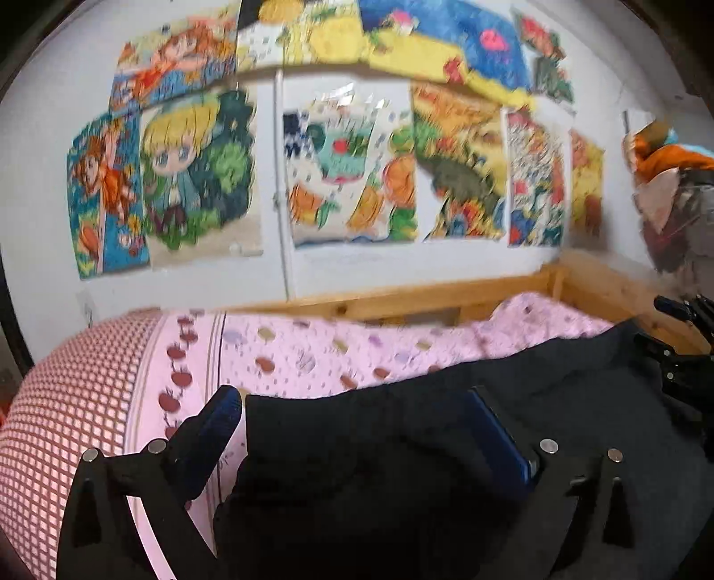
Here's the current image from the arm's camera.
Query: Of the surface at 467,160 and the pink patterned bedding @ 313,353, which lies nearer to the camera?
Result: The pink patterned bedding @ 313,353
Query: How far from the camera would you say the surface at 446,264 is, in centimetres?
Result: About 61.3 cm
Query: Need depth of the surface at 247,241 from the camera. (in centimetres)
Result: About 50.1 cm
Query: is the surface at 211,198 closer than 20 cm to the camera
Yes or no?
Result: No
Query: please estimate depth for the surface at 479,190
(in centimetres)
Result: About 55.9 cm
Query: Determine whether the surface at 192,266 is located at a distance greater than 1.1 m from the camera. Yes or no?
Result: No
